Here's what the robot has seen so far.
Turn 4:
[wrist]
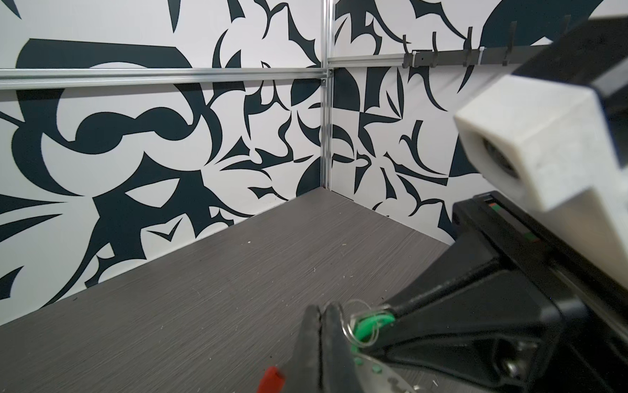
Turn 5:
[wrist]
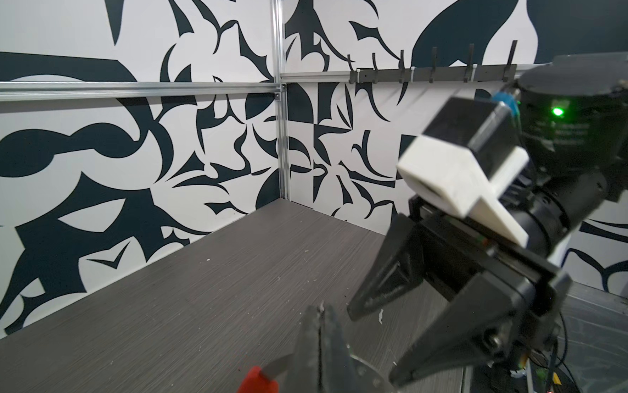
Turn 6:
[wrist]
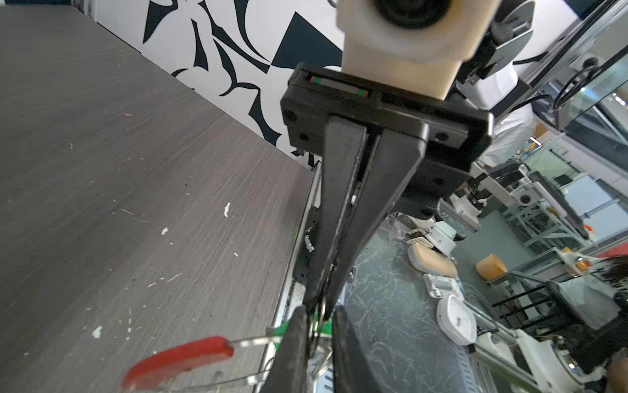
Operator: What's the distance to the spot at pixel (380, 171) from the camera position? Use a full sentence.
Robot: The estimated depth of the spot at pixel (380, 171) from the camera is 10.1 centimetres.
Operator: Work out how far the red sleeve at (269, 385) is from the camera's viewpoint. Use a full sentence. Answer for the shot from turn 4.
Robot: The red sleeve at (269, 385) appears at a camera distance of 14.9 centimetres.
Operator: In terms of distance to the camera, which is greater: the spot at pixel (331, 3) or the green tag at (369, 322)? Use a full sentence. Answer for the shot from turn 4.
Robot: Checking the spot at pixel (331, 3) against the green tag at (369, 322), the farther from the camera turns out to be the spot at pixel (331, 3).
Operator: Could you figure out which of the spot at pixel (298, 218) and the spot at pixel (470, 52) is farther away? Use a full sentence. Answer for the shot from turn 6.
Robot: Measured from the camera, the farther of the spot at pixel (298, 218) and the spot at pixel (470, 52) is the spot at pixel (298, 218).
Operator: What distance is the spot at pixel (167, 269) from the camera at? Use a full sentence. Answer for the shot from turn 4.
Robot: From the look of it, the spot at pixel (167, 269) is 59.9 centimetres from the camera.
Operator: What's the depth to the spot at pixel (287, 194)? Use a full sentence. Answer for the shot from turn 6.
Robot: The camera sees the spot at pixel (287, 194) at a depth of 59.0 centimetres.
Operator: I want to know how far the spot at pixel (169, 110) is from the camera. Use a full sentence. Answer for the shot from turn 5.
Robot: Along the camera's viewing axis, the spot at pixel (169, 110) is 62.9 centimetres out.
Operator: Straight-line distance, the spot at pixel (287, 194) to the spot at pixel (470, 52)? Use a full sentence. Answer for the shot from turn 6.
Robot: The distance from the spot at pixel (287, 194) to the spot at pixel (470, 52) is 53.7 centimetres.
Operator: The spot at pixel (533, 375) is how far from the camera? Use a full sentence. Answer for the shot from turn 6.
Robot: The range from the camera to the spot at pixel (533, 375) is 65.6 centimetres.
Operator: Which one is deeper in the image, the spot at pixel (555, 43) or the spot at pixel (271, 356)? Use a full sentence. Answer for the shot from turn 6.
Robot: Between the spot at pixel (271, 356) and the spot at pixel (555, 43), the one lying at greater depth is the spot at pixel (555, 43).
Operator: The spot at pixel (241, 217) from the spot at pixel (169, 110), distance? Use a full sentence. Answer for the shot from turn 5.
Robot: The straight-line distance between the spot at pixel (241, 217) and the spot at pixel (169, 110) is 41.1 centimetres.
